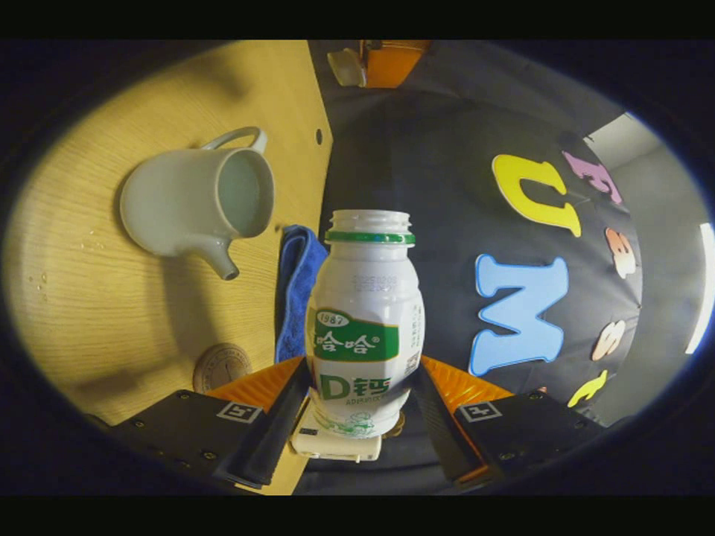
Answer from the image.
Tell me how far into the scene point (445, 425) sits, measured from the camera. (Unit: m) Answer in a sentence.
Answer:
Point (445, 425) appears at a camera distance of 0.065 m.
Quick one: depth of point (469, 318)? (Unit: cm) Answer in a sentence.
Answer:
From where the picture was taken, point (469, 318) is about 48.4 cm away.
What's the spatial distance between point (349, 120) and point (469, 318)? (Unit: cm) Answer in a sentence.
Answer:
The vector from point (349, 120) to point (469, 318) has a length of 70.3 cm.
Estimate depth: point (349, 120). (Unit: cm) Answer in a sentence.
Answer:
Point (349, 120) has a depth from the camera of 51.9 cm.
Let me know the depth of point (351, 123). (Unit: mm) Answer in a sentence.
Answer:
From the lens, point (351, 123) is about 524 mm away.
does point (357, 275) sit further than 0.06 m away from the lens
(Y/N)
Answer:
Y
